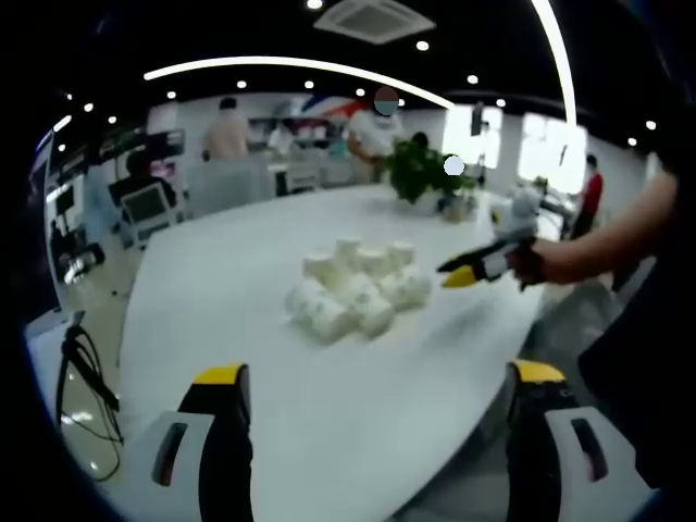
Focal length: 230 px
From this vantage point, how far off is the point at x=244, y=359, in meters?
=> The camera is 0.28 m from the point at x=244, y=359.
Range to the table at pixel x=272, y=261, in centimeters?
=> It's 53 cm away.
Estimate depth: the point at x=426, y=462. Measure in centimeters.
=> About 18 cm.
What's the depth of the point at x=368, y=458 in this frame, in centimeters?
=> 18 cm or so.
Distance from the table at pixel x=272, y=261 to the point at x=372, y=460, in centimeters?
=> The distance is about 48 cm.
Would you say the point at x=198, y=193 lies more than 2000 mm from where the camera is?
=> No
